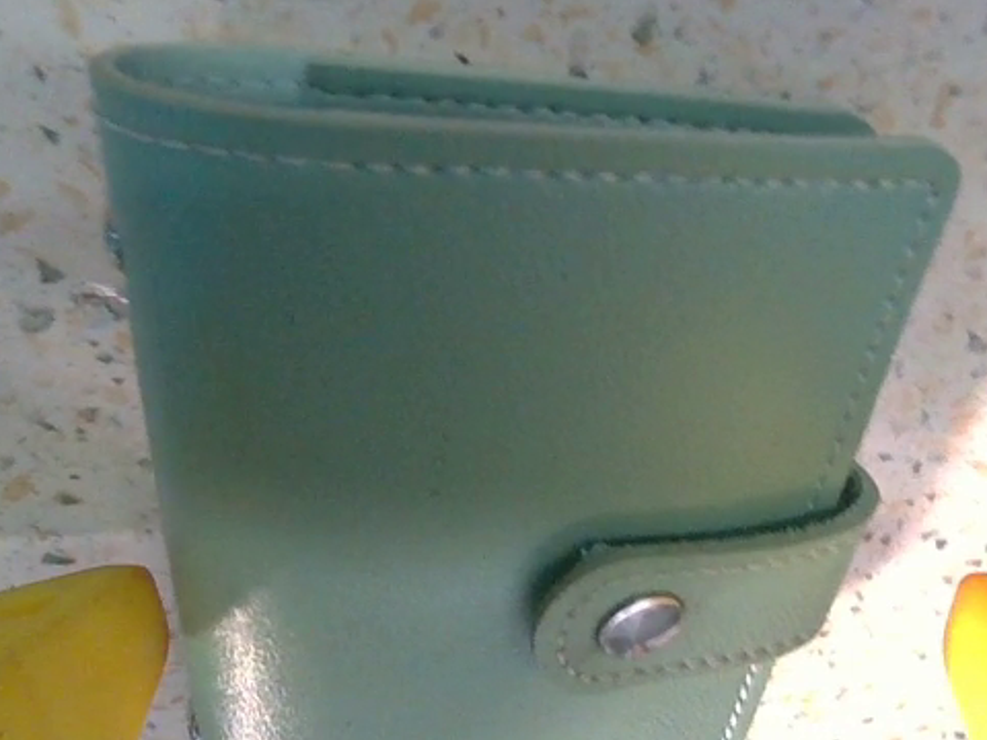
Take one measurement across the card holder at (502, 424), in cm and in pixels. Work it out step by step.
Physical size ≈ 7.2 cm
Opposite edges: (149, 428), (864, 428)
Size in the image = 864 − 149 = 715 px
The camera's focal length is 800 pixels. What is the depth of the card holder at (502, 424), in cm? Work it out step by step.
Depth = focal length × physical size / size in the image = 800 × 7.2 / 715 = 8.1 cm
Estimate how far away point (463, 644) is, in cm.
8.7
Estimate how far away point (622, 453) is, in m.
0.077
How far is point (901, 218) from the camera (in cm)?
7.3
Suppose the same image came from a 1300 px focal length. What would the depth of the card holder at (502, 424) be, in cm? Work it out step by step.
Depth = focal length × physical size / size in the image = 1300 × 7.2 / 715 = 13.1 cm
